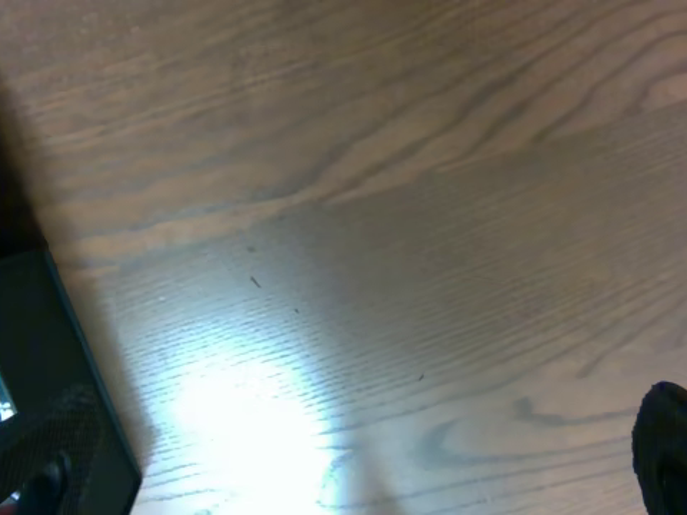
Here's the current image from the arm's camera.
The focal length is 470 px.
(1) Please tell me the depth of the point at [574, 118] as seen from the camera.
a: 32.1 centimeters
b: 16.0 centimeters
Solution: a: 32.1 centimeters
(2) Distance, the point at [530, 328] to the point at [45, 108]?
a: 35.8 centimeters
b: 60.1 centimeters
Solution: a: 35.8 centimeters
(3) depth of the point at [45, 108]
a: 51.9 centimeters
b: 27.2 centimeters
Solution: b: 27.2 centimeters
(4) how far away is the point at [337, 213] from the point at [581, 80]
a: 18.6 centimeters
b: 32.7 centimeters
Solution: a: 18.6 centimeters
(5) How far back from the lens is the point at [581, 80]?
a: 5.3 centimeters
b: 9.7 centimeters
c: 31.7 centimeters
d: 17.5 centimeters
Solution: c: 31.7 centimeters
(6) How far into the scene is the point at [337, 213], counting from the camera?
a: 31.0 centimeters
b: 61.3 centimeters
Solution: a: 31.0 centimeters
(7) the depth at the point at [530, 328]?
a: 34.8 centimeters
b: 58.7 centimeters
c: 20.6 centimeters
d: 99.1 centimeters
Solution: a: 34.8 centimeters
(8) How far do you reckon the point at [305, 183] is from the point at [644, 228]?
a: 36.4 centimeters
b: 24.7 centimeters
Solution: b: 24.7 centimeters
